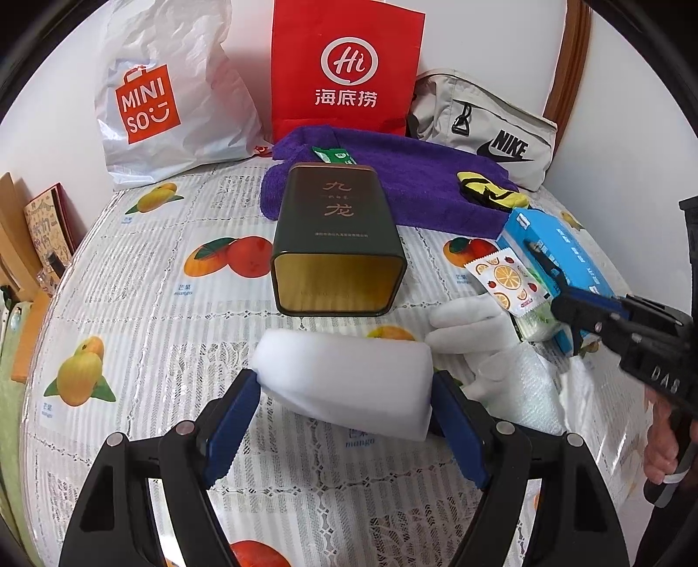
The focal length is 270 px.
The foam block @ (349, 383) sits 10.7cm from the camera.
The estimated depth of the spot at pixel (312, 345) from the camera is 11.9cm.
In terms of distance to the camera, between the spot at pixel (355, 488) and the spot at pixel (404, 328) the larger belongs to the spot at pixel (404, 328).
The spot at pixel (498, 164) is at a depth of 39.3cm.
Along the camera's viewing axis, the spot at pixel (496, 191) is 31.9cm out.
